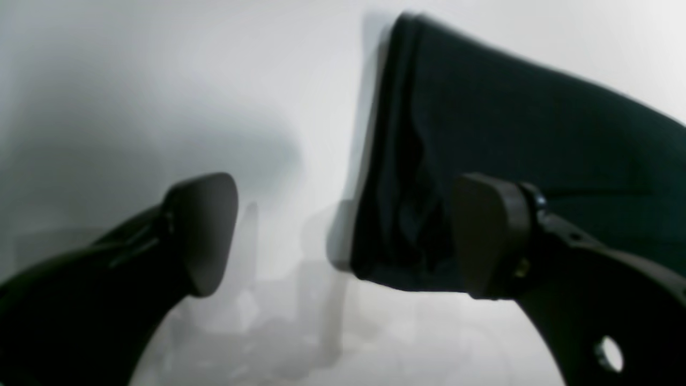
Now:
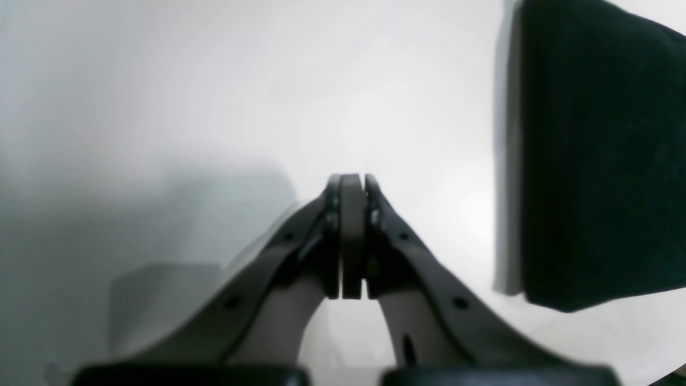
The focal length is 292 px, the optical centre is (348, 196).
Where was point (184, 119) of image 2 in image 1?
[324, 108]
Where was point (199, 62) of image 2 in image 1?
[345, 64]
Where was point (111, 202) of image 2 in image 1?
[252, 165]
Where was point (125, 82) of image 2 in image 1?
[283, 66]
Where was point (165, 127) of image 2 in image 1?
[308, 111]
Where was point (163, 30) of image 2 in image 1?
[322, 29]
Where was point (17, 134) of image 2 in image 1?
[183, 88]
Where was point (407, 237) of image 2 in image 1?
on the gripper
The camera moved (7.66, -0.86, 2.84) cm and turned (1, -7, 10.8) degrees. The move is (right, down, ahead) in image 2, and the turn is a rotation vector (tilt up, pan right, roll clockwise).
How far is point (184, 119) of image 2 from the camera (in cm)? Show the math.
In image 1: (324, 108)
Lens distortion: small
With the camera's turn undone = (324, 108) rotated by (-1, 7, -10.8) degrees = (344, 117)
Parallax in x = 344 − 184 = 160 px
Pixels from centre = 344 − 348 = -4 px
Depth = (focal length × move right − pixels from centre × move ahead) ÷ parallax = (292 × 7.66 − (-4) × 2.84) ÷ 160 = (2236.72 − (-11.36)) ÷ 160 = 2248.08 ÷ 160 = 14.1 cm
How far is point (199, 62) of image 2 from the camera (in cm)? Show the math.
In image 1: (345, 64)
Lens distortion: small
With the camera's turn undone = (345, 64) rotated by (-1, 7, -10.8) degrees = (356, 69)
Parallax in x = 356 − 199 = 157 px
Pixels from centre = 356 − 348 = 8 px
Depth = (focal length × move right − pixels from centre × move ahead) ÷ parallax = (292 × 7.66 − 8 × 2.84) ÷ 157 = (2236.72 − 22.72) ÷ 157 = 2214 ÷ 157 = 14.1 cm
